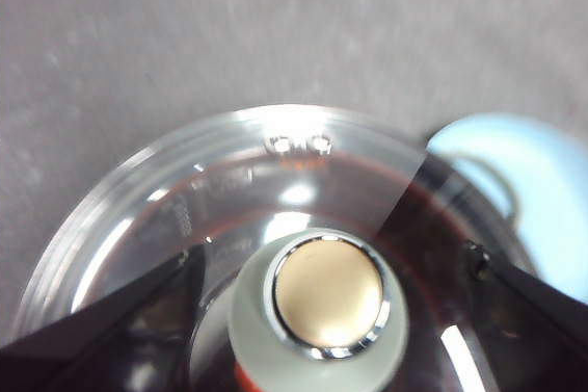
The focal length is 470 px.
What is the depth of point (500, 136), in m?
0.47
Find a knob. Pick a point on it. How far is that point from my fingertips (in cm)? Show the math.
Where the fingertips would meet: pixel (336, 276), depth: about 12.3 cm
Knob: pixel (326, 292), depth: about 16.9 cm
Forward = object depth - fingertip depth = 16.9 - 12.3 = 4.6 cm
Right of the fingertips: about -0.3 cm
Down from the fingertips: about 1.7 cm
Distance = sqrt(forward^2 + right^2 + down^2) = sqrt(4.6^2 + (-0.3)^2 + 1.7^2) = 4.9 cm
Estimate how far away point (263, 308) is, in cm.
17.1
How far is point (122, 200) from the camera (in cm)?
23.7
